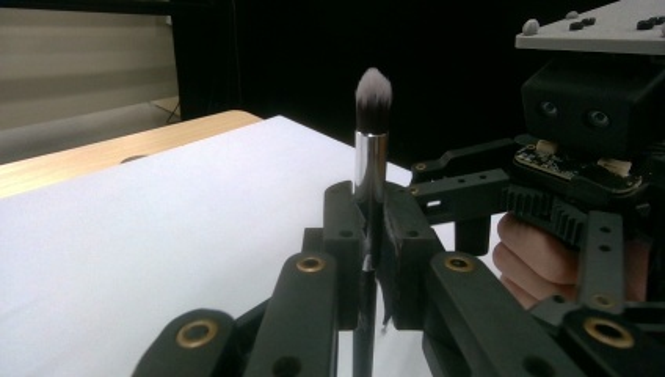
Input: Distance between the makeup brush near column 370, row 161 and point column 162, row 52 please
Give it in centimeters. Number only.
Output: 182
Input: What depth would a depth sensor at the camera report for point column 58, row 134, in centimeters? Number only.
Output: 161
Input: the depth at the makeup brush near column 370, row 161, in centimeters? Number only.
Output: 9
